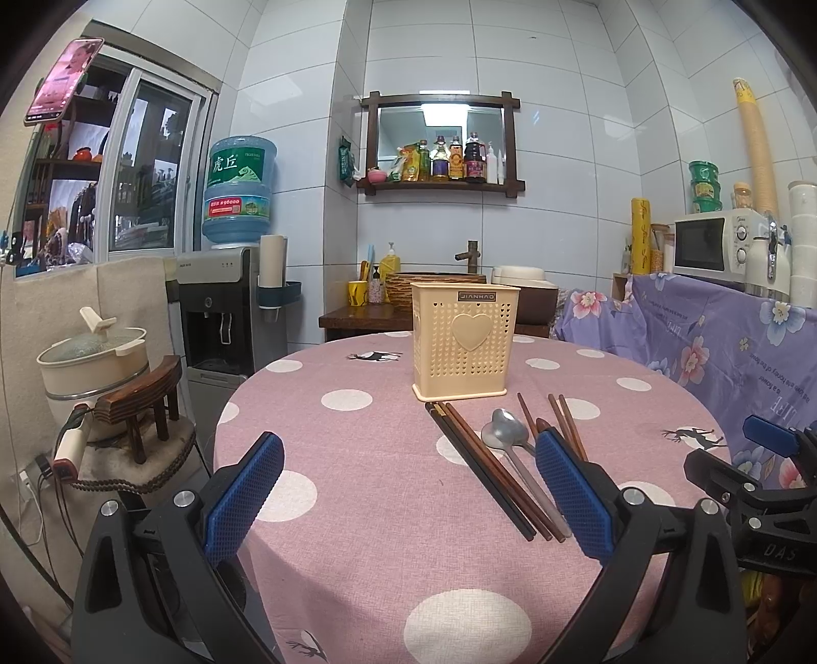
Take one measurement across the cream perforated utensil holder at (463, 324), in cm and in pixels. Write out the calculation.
Real size: about 13.9 cm
Edge pixels: (413, 342), (511, 342)
Size in pixels = 511 - 413 = 98 px
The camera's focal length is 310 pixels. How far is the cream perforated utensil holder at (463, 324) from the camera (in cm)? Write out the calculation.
Depth = focal length * real size / size in pixels = 310 * 13.9 / 98 = 44.0 cm
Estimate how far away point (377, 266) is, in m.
1.365
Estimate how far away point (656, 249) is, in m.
1.055
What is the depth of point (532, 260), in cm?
137.9
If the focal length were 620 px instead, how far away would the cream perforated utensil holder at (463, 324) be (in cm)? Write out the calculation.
Depth = focal length * real size / size in pixels = 620 * 13.9 / 98 = 87.9 cm
